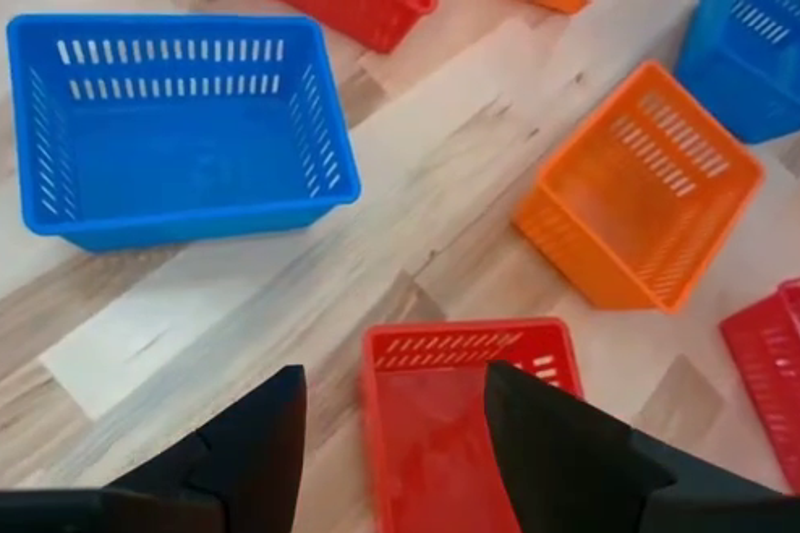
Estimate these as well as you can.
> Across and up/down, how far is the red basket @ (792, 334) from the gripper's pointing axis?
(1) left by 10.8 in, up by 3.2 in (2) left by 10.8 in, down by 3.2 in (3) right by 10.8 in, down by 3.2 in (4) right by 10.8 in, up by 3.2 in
(3) right by 10.8 in, down by 3.2 in
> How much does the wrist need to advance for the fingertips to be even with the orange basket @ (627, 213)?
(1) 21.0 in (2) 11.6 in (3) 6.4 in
(2) 11.6 in
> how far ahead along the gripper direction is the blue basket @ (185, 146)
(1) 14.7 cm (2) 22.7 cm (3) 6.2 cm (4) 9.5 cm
(2) 22.7 cm
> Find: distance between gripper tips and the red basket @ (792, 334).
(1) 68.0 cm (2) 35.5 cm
(2) 35.5 cm
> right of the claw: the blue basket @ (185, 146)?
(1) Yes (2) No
(2) No
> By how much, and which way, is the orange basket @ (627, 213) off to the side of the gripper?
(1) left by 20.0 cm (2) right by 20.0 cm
(2) right by 20.0 cm
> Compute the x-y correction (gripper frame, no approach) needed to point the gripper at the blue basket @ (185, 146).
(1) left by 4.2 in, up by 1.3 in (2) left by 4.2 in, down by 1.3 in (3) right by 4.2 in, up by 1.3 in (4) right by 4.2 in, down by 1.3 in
(1) left by 4.2 in, up by 1.3 in
